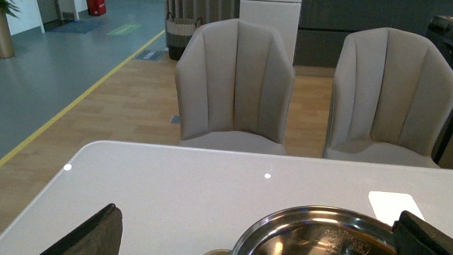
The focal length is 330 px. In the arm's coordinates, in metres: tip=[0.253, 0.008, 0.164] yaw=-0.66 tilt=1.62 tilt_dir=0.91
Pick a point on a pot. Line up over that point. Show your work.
Pot: at (339, 245)
Spot straight below the gripper: below the picture
Gap right in the picture ≈ 0.141 m
Gap up in the picture ≈ 0.226 m
Picture right, in the arm's axes = (cos(yaw), sin(yaw)) = (cos(-0.66), sin(-0.66)) = (0.790, -0.613)
Picture up, in the arm's axes = (-sin(yaw), cos(yaw)) = (0.613, 0.790)
Move = gap right × picture right + gap up × picture up = 0.141 × (0.790, -0.613) + 0.226 × (0.613, 0.790) = (0.250, 0.092) m
Goal = tip + move = (0.253, 0.008) + (0.250, 0.092) = (0.503, 0.100) m
Length of the move = √(0.250² + 0.092²) = 0.266 m
Lined up before the move (within 0.02 m)? 0.266 ≥ 0.02, so no
